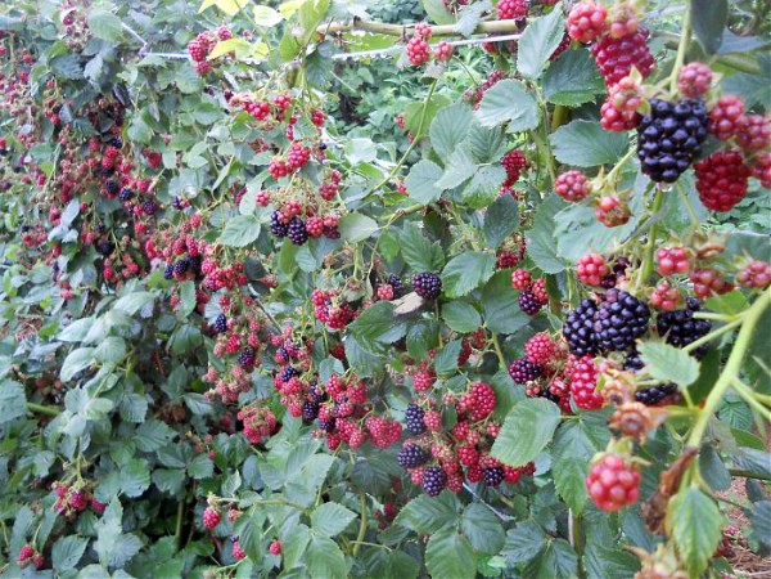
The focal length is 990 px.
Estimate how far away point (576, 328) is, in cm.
37.2
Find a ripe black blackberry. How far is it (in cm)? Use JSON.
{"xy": [671, 138], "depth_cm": 31.5}
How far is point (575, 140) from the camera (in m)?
0.45
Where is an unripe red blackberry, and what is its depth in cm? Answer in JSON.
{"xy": [722, 180], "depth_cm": 33.9}
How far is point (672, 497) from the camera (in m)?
0.29
